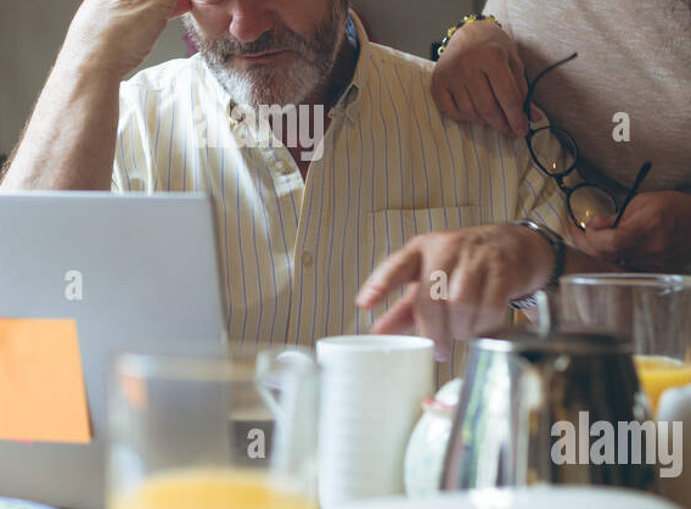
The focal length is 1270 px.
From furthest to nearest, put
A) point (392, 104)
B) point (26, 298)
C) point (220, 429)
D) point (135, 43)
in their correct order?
point (392, 104) > point (135, 43) > point (26, 298) > point (220, 429)

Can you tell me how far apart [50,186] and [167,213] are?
642 millimetres

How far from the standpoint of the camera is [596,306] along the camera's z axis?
0.86m

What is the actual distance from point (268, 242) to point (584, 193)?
0.39 metres

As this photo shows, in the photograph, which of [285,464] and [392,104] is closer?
[285,464]

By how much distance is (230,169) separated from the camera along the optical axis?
5.14 feet

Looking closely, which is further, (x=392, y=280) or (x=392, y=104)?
(x=392, y=104)

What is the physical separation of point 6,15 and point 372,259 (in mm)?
1496

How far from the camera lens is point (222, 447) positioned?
530 mm

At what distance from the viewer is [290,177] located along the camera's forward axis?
1565mm

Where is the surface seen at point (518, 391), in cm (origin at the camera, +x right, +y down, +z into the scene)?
(9, 7, 67)

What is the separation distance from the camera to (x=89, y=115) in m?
1.38

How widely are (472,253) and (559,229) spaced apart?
1.53ft

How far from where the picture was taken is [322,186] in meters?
1.58

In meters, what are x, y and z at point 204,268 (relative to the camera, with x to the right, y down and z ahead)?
(-0.08, 0.01, 0.76)

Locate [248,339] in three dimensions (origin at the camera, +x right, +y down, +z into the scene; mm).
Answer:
(-112, 97, 1476)

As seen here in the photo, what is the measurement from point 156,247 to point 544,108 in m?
0.88

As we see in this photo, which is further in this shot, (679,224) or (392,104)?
(392,104)

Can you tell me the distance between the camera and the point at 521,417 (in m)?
0.67

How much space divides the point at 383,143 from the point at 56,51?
4.51ft

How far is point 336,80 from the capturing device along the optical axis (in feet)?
5.37

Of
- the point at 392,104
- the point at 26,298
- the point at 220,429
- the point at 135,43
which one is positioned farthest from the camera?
the point at 392,104

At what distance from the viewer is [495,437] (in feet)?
2.32
